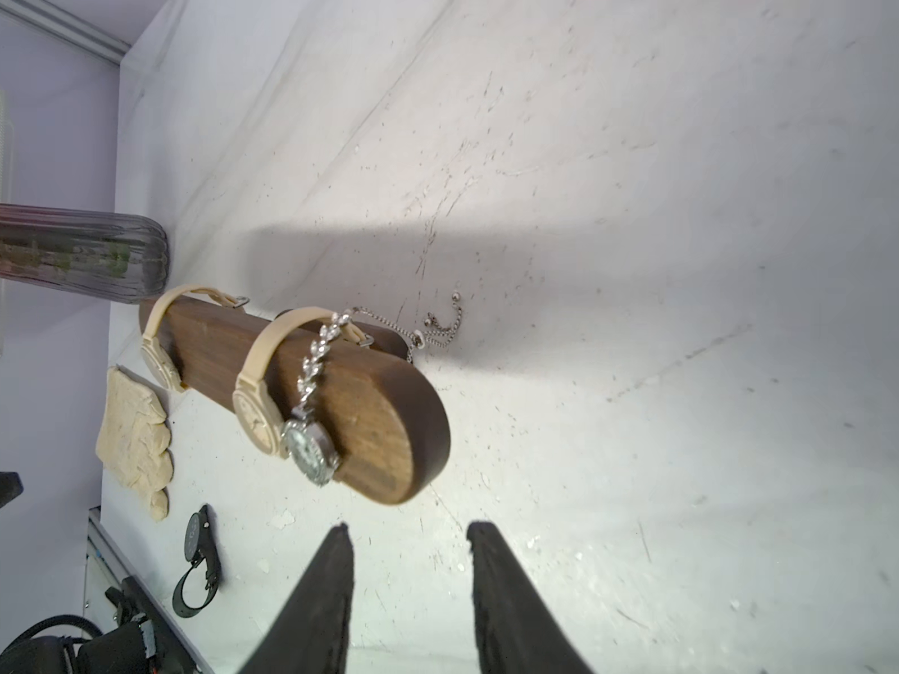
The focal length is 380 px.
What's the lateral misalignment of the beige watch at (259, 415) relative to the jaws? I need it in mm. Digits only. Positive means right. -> -64
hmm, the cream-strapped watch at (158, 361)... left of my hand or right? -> left
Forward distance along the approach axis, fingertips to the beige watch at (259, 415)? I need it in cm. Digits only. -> 6.4
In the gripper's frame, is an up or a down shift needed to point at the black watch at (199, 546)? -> down
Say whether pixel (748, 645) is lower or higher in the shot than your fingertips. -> lower
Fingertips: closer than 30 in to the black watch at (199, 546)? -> yes
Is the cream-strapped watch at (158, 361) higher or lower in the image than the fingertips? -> higher
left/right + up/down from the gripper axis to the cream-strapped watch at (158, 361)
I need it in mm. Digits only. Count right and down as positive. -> [-153, 31]
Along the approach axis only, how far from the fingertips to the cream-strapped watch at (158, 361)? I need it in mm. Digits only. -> 132
